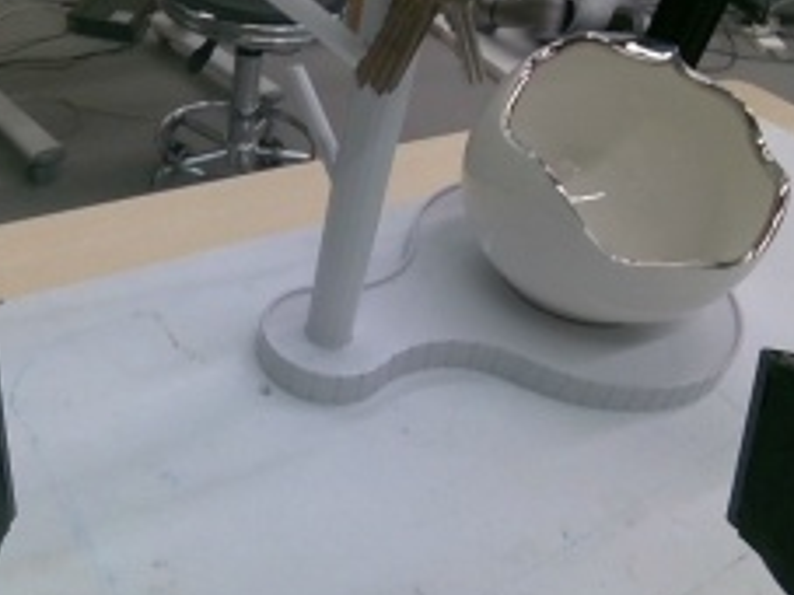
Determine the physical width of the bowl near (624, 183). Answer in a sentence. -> I'd put it at 125 mm.
